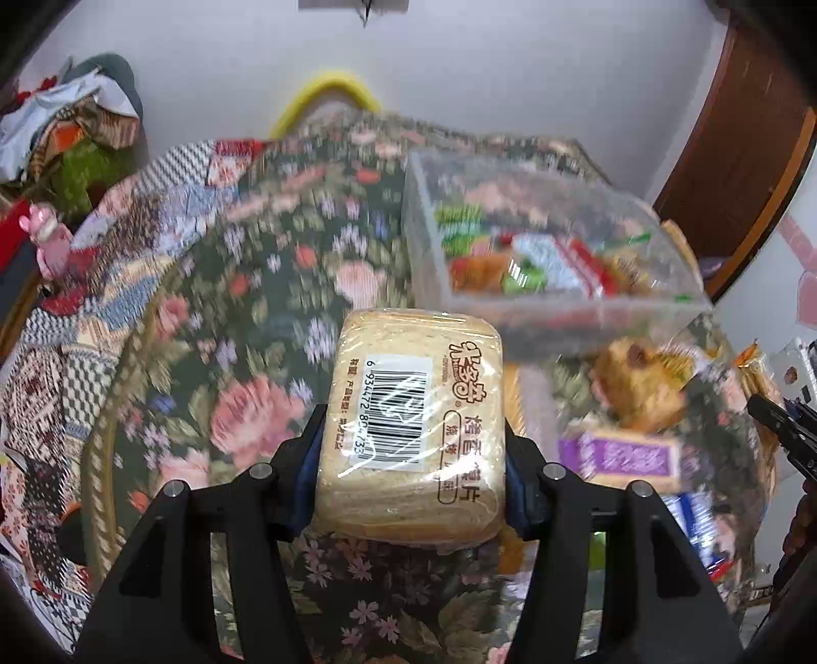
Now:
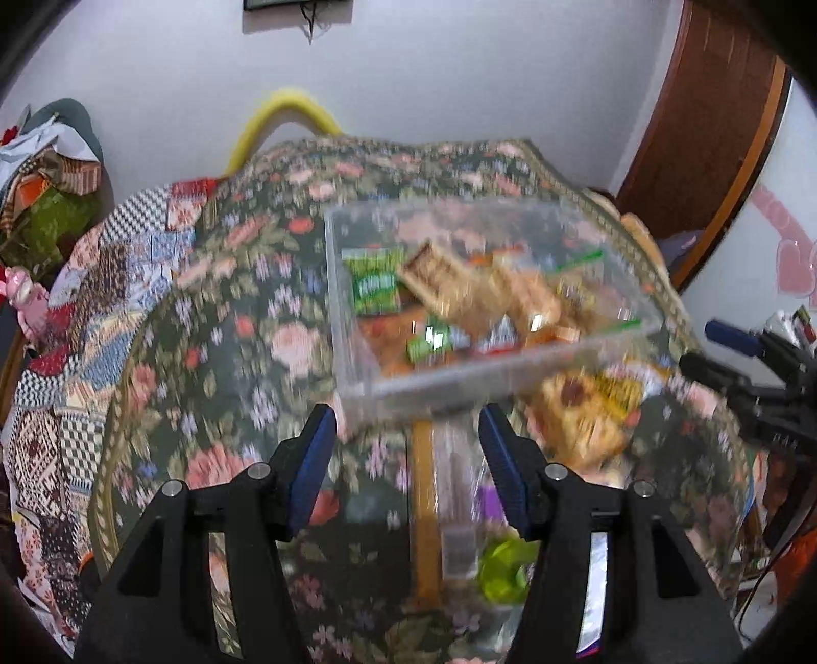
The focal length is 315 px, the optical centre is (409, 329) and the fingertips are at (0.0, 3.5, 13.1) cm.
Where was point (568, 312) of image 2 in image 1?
[624, 283]
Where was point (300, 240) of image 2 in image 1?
[367, 189]
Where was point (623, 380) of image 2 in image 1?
[676, 355]
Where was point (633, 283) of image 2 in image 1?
[681, 266]
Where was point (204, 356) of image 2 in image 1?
[256, 282]
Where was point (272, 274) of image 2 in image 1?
[339, 214]
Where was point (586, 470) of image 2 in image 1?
[650, 432]
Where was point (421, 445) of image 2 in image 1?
[508, 382]
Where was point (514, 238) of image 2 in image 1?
[572, 220]
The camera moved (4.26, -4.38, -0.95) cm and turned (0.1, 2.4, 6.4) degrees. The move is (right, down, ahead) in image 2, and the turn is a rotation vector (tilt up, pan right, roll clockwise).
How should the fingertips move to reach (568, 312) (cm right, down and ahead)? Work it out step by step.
Match in image 1: (624, 283)
Lens distortion: too large to triangulate
Estimated depth ~ 23.8 cm
Right of the camera ~ 13.2 cm
Down from the camera ~ -1.4 cm
Offset = (right, down, depth) - fingertips = (13.2, -1.4, 23.8) - (0.0, 3.5, 13.1) = (13.2, -4.9, 10.7) cm
If I closed now, would that point be between the fingertips? no
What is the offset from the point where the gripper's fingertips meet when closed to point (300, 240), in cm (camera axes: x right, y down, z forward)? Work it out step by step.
Match in image 1: (367, 189)
Lens distortion: too large to triangulate
Estimated depth ~ 30.1 cm
Right of the camera ~ -11.2 cm
Down from the camera ~ -9.2 cm
Offset = (right, down, depth) - fingertips = (-11.2, -9.2, 30.1) - (0.0, 3.5, 13.1) = (-11.2, -12.7, 17.0) cm
If I closed now, would that point be between the fingertips? no
